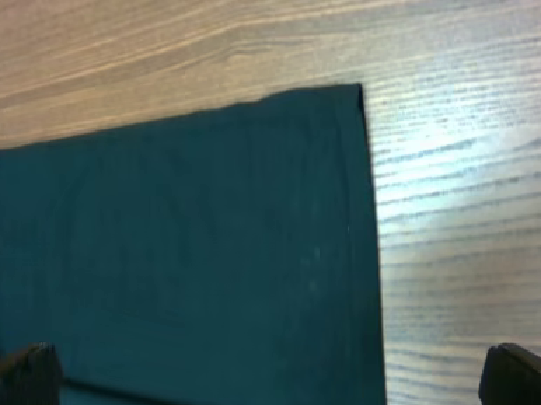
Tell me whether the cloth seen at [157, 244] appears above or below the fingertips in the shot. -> above
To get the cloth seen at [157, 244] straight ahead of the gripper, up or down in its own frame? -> down
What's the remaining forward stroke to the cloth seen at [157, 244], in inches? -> 9.3
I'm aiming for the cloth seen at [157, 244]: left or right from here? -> left
